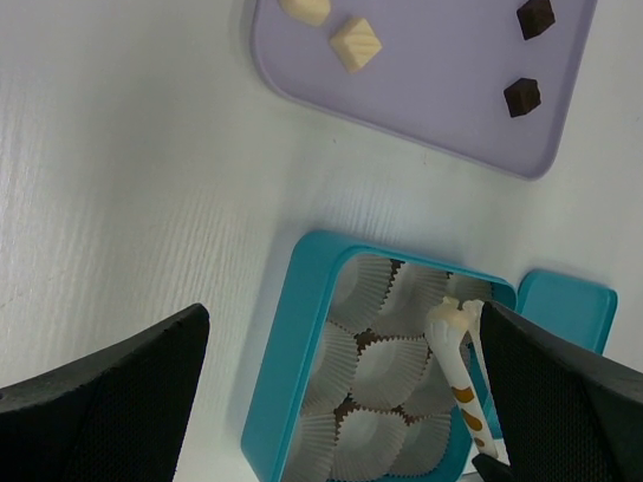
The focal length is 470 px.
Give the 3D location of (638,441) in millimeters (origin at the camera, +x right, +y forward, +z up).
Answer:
(45, 63, -29)

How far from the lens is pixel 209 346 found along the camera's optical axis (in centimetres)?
31.3

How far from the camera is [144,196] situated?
10.81 inches

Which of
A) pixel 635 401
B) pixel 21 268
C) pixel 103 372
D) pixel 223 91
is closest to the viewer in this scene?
pixel 635 401

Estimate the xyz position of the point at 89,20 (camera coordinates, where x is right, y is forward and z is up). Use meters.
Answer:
(-0.120, 0.244, 0.114)

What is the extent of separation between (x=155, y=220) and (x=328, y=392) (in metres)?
0.171

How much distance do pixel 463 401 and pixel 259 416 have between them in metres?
0.139

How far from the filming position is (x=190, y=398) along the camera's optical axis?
0.134 meters

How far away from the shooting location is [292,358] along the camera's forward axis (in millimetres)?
299

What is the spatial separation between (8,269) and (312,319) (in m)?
0.168

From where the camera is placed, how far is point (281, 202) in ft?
1.039

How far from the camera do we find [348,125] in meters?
0.329

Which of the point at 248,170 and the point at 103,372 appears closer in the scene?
the point at 103,372

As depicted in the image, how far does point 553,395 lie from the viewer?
9.0cm

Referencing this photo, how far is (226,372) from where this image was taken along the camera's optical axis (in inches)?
12.71

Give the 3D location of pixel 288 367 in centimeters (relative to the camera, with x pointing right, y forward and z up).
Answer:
(-2.1, 30.1, -8.3)

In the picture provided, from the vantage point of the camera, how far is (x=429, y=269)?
36.3 cm

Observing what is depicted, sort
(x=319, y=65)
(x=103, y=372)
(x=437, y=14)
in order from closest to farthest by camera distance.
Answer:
(x=103, y=372) → (x=319, y=65) → (x=437, y=14)

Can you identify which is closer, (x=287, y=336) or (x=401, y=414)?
(x=287, y=336)

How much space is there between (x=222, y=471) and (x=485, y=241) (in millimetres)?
292

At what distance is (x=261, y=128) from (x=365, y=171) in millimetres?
87

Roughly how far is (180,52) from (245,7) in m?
0.049

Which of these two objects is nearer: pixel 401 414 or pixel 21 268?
pixel 21 268
